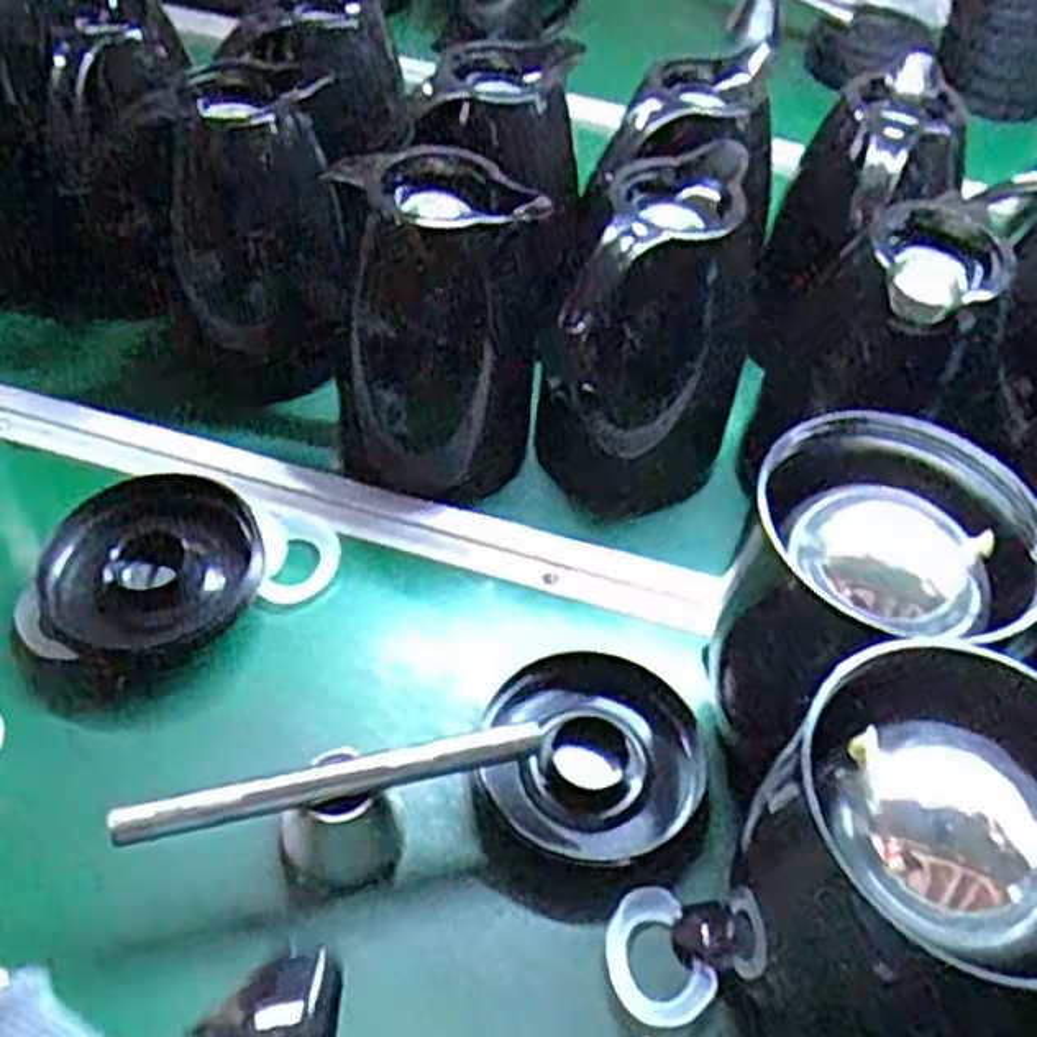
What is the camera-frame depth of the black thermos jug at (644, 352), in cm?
67.3
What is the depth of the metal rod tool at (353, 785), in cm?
50.0
